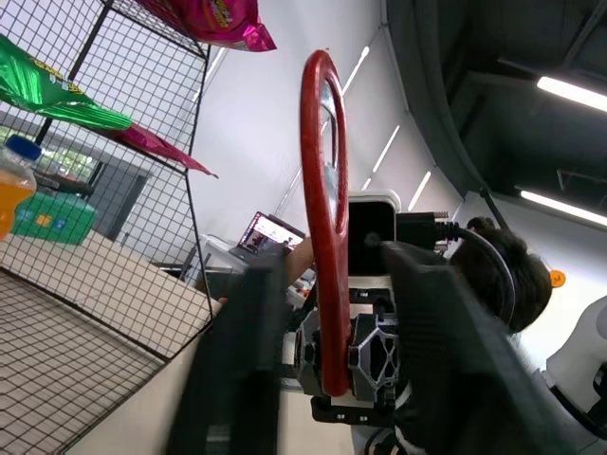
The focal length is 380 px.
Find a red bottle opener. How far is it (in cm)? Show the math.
Location: (334, 272)
Edges: (319, 50), (335, 395)
Size in pixels = √((335 - 319)² + (395 - 50)²) = 345 px
Actual size ≈ 8.4 cm
Distance from the camera = focal length · actual size / size in pixels = 380 · 8.4 / 345 = 9.3 cm
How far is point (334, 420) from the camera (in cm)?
16.7
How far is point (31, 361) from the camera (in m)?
0.33
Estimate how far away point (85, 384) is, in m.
0.33
